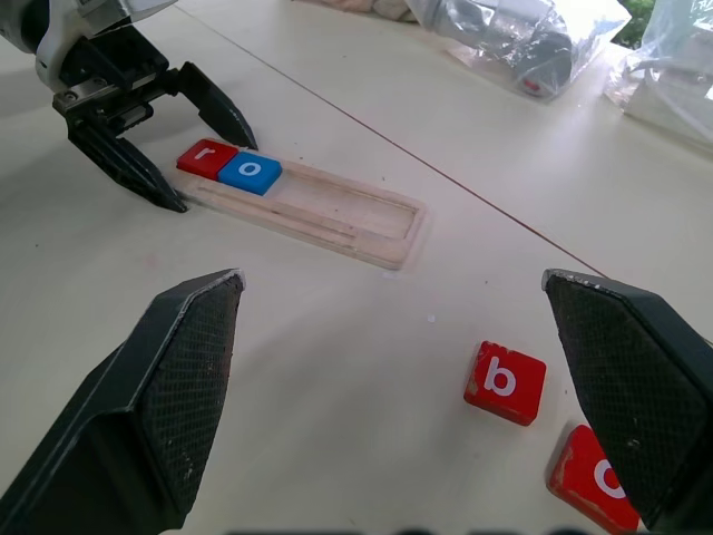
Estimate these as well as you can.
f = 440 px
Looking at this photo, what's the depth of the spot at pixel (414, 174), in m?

0.30 m.

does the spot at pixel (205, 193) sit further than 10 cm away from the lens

Yes.

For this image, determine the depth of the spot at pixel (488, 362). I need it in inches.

8 in.

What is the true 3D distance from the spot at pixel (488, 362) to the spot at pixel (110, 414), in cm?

17 cm.

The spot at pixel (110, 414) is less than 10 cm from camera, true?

Yes.

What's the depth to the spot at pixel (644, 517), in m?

0.07 m.

